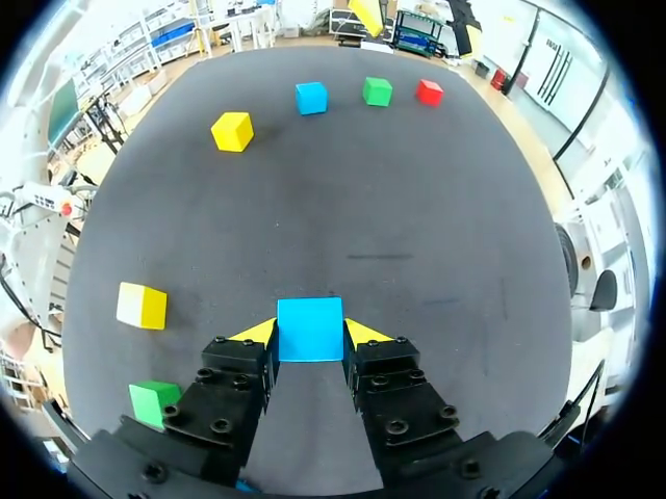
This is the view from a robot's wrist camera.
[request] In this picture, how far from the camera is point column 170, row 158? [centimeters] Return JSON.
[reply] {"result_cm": 20.3}
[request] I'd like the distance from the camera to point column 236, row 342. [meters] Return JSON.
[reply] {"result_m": 0.072}
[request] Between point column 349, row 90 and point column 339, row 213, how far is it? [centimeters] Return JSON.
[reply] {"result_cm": 20.9}
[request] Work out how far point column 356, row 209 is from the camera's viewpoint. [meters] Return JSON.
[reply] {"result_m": 0.176}
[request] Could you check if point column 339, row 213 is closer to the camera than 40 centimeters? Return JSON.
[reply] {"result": true}
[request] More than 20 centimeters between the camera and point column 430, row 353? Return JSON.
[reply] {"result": false}
